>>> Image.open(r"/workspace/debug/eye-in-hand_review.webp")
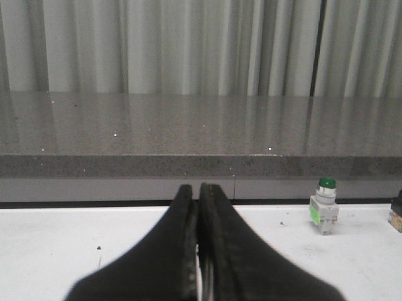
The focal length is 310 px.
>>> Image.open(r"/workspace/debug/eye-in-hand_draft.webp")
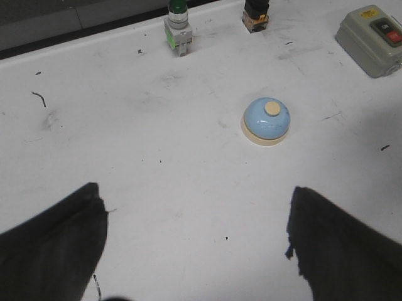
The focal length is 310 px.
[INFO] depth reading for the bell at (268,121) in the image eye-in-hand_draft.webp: 380 millimeters
